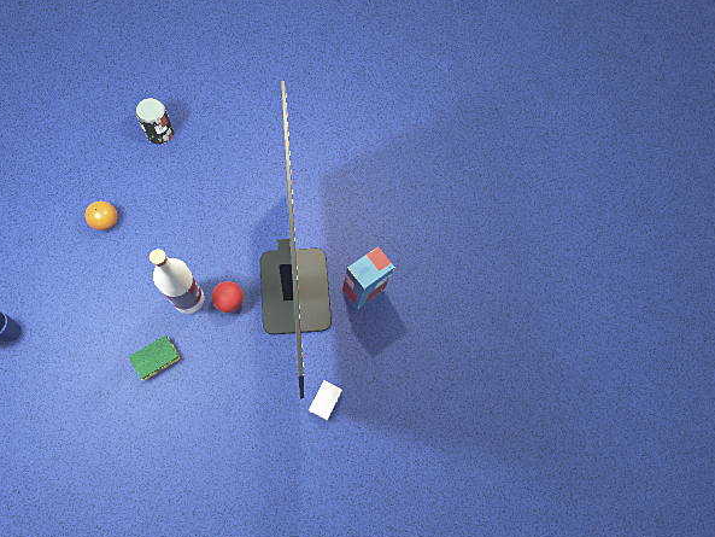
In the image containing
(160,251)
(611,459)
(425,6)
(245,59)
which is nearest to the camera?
(160,251)

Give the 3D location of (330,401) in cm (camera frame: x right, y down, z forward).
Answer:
(-6.3, 31.1, 125.7)

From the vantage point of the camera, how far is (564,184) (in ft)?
5.056

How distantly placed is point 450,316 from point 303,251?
0.413 metres

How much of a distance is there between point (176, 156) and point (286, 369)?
2.150ft

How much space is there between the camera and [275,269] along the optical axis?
136.6 cm

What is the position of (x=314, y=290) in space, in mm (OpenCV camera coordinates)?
(-111, 55, 1358)

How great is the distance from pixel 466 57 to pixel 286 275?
95.8 cm

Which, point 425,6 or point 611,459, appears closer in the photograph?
point 611,459

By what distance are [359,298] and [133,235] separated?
23.97 inches

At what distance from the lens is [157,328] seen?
1.299 meters

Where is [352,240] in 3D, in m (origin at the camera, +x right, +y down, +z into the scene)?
(-0.014, -0.073, 1.423)

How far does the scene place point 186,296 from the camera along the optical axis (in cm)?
120.2

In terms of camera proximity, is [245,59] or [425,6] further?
[425,6]

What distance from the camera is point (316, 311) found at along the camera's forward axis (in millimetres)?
1340

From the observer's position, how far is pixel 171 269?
1103 millimetres

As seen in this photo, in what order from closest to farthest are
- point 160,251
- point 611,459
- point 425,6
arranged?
point 160,251 < point 611,459 < point 425,6

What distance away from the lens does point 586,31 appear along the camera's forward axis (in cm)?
173.4

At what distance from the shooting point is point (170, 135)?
1.455 meters

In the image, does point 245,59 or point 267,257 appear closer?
point 267,257

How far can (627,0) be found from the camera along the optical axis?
1794mm

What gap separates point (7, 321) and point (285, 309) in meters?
0.622

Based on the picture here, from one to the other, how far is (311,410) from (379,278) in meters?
0.348
